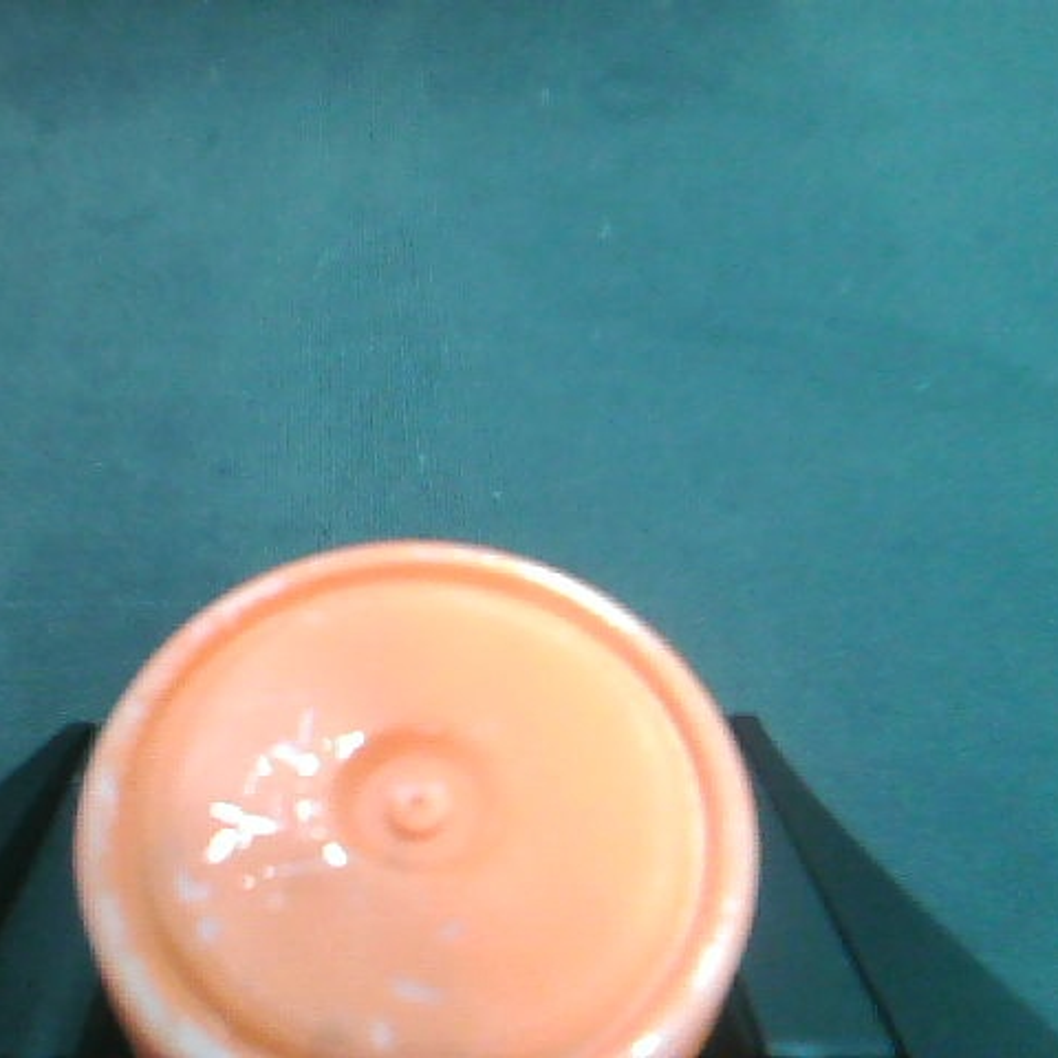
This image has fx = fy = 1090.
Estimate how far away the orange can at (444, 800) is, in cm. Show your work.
True size ~ 5.2 cm
Endpoints: (82, 800), (750, 800)
Size in pixels = 750 - 82 = 668 px
Depth = focal length * true size / size in pixels = 1090 * 5.2 / 668 = 8.5 cm
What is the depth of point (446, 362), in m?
0.52
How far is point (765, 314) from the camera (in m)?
0.54
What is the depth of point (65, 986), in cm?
8.2
